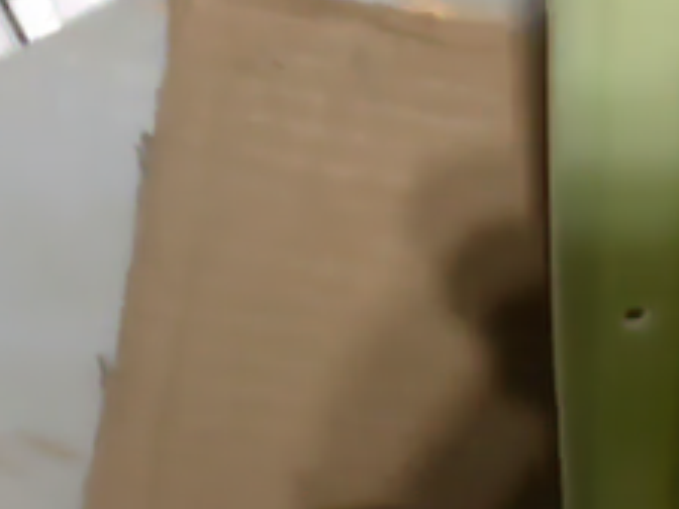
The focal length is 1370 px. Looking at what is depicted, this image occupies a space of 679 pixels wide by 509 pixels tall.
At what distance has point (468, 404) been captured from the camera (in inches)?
12.70

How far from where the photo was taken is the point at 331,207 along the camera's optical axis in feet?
1.06

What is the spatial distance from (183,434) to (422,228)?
7.5 cm

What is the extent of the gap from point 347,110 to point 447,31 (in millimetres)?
30

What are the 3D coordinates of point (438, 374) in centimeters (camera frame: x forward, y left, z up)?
(32.3, -2.3, -2.8)

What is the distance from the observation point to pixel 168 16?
32.3 centimetres

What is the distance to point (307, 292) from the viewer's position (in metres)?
0.32

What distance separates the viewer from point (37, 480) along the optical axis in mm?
329

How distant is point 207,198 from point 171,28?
40 millimetres

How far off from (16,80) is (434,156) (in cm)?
10.0

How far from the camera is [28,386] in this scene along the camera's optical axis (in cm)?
32.9

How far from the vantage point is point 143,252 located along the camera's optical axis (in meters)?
0.32

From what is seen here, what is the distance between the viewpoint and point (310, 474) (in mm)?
323

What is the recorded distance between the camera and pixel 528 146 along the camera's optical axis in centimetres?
32.1

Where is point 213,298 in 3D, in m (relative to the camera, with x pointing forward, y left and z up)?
(0.324, 0.030, -0.010)

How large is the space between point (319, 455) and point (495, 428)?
42mm

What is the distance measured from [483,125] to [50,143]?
0.10 metres

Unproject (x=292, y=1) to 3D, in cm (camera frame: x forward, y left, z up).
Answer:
(32.2, 1.1, 5.9)
